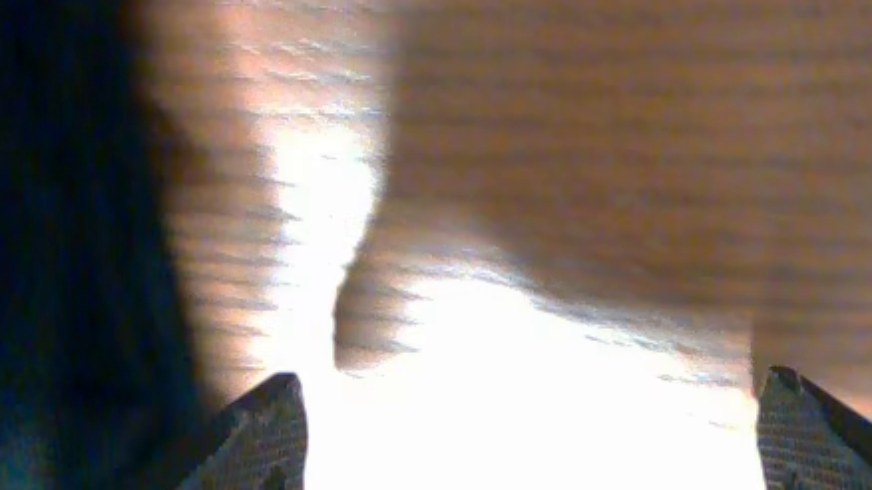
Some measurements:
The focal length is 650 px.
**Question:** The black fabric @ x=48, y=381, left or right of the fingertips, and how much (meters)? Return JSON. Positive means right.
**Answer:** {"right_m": -0.072}

